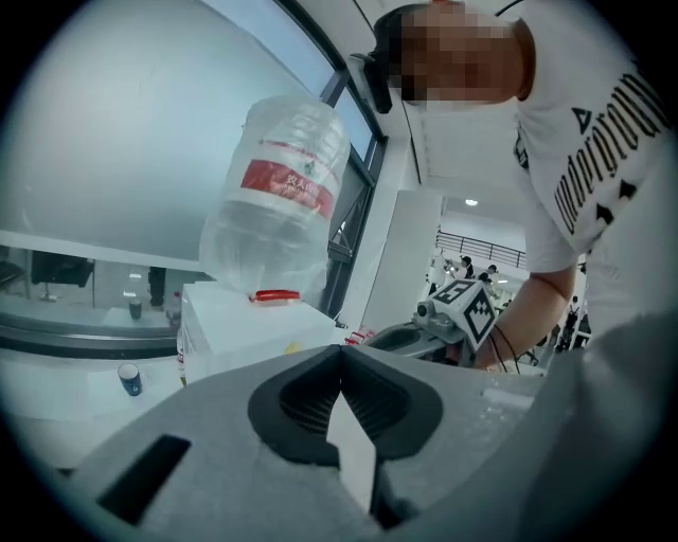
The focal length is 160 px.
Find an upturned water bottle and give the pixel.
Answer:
(279, 195)

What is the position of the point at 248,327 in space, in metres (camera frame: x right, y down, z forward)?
(-0.147, 0.098, 0.234)

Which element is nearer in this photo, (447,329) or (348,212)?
(447,329)

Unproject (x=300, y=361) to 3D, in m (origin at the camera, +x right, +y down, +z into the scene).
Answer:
(-0.020, 0.049, 0.076)

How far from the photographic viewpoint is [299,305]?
399 millimetres

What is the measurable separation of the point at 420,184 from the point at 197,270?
317.7cm

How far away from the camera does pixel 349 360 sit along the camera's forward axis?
0.284 feet

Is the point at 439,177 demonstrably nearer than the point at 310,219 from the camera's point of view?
No

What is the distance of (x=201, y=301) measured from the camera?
0.250 m

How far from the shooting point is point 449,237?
6.890 metres

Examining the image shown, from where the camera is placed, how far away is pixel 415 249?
131.6 cm

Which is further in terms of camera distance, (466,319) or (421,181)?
(421,181)

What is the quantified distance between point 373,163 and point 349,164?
0.540 metres

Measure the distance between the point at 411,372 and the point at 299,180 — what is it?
0.978ft

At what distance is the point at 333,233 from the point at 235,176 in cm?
132.0

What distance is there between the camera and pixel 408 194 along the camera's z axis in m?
1.411

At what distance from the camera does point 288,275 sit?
30.4 cm

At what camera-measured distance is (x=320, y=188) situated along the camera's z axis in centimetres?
29.0
